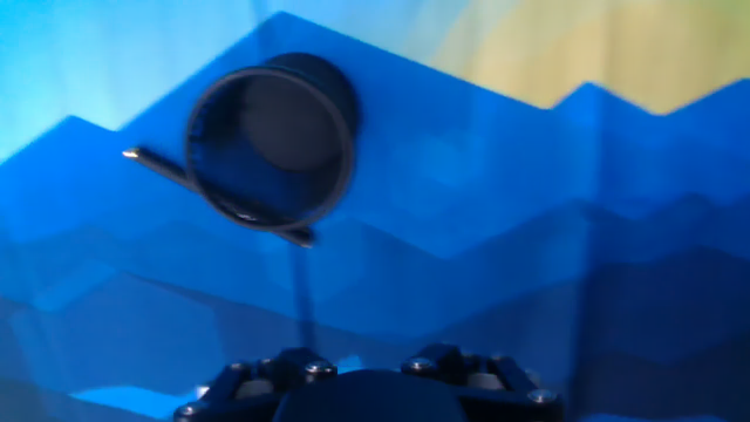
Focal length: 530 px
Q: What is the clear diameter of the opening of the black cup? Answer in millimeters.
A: 84 mm.
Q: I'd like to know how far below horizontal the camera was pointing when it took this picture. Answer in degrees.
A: 68 deg.
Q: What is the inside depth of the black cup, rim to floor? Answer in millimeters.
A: 90 mm.
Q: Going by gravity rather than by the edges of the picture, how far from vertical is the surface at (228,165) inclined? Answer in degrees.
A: 1 deg.
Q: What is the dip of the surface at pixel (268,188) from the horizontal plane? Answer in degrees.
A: 88 deg.
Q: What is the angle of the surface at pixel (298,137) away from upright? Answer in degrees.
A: 89 deg.
